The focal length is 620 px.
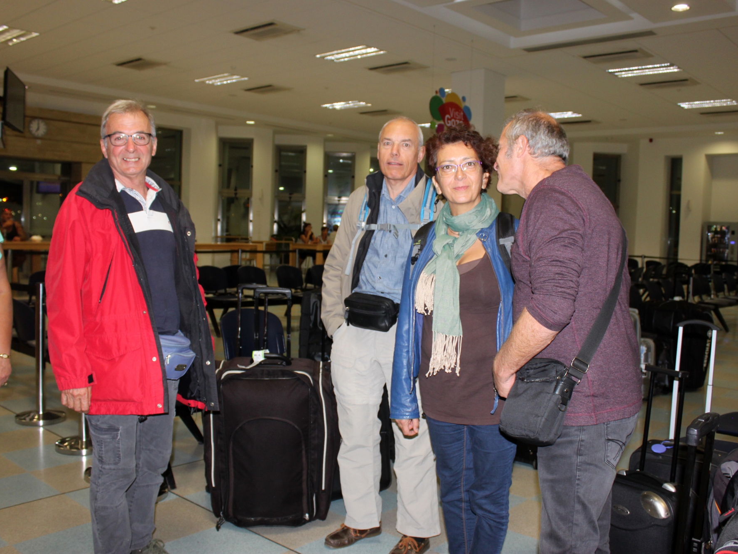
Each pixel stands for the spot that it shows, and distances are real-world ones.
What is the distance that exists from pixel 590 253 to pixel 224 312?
3799 mm

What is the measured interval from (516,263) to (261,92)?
11.8m

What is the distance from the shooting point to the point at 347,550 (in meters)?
2.45

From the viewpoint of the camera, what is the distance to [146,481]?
2252mm

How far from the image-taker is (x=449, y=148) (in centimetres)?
197

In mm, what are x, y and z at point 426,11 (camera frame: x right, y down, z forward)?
(685, -3137, 7373)

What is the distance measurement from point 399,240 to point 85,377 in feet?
3.93

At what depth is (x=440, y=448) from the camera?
194cm

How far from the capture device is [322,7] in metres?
7.27

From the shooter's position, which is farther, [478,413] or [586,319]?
[478,413]

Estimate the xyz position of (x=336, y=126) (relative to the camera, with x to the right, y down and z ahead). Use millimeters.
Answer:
(-864, -4034, 16704)

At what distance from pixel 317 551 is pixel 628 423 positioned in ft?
4.69

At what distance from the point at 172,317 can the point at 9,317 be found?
575mm

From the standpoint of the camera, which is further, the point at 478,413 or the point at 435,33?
the point at 435,33

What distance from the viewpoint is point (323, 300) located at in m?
2.63

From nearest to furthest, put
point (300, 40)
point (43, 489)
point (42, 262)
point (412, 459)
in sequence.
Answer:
point (412, 459) < point (43, 489) < point (300, 40) < point (42, 262)

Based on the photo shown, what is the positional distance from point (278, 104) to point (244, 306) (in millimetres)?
8445

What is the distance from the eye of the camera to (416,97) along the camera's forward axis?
12.5 meters

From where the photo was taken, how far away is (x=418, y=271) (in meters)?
1.98

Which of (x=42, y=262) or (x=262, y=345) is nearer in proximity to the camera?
(x=262, y=345)

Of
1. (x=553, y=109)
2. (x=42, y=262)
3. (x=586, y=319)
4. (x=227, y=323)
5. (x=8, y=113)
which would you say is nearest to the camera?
(x=586, y=319)

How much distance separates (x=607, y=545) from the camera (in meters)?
1.68

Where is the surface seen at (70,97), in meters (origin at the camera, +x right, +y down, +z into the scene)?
(-6.45, -3.87, 13.59)
